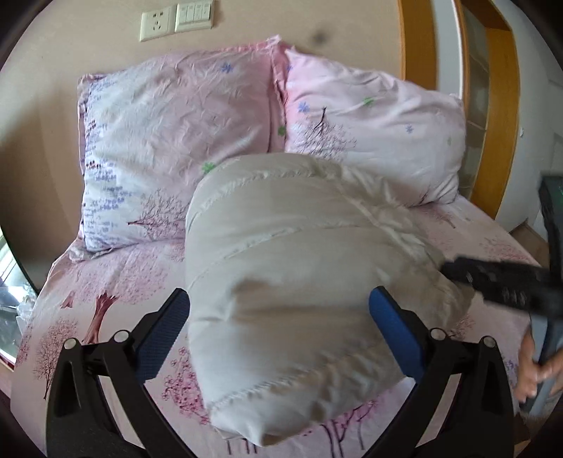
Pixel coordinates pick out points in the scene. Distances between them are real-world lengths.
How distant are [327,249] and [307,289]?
0.032m

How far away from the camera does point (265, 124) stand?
1.251ft

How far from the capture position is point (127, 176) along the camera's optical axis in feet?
0.987

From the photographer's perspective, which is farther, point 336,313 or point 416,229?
point 416,229

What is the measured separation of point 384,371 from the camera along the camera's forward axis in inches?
3.38

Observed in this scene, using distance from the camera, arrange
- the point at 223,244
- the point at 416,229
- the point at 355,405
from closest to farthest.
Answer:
the point at 355,405 → the point at 223,244 → the point at 416,229

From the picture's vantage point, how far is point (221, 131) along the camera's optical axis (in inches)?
13.26

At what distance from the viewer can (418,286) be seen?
0.394ft

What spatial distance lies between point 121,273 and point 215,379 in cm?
31.0

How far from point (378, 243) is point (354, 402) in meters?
0.106

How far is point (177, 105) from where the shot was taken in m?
0.297

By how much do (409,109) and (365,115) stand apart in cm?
10.8

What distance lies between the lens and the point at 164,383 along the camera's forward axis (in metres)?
0.157

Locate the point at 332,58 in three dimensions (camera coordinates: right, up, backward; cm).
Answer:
(12.9, 41.4, -38.6)

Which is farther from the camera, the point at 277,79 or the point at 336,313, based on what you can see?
the point at 277,79

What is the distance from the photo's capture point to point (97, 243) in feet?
1.025

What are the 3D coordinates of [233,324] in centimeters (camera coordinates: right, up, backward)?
(-2.4, -5.0, -10.5)

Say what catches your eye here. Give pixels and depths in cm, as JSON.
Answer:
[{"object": "pink bed sheet", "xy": [105, 288], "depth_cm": 25.4}]
